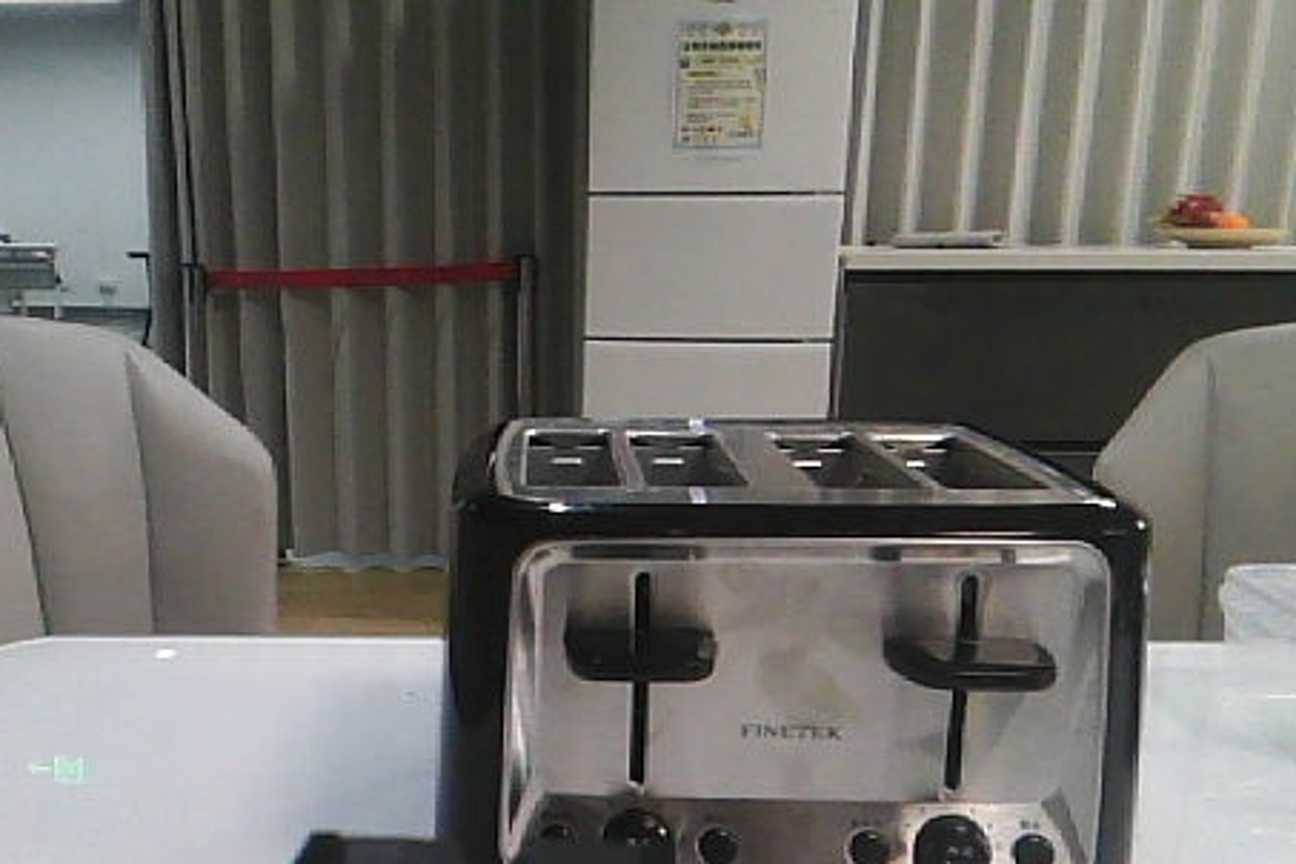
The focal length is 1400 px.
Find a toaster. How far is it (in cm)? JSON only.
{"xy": [828, 659], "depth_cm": 51.0}
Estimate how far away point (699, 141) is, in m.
3.218
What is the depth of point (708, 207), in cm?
325.7
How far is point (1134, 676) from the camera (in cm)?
50.7
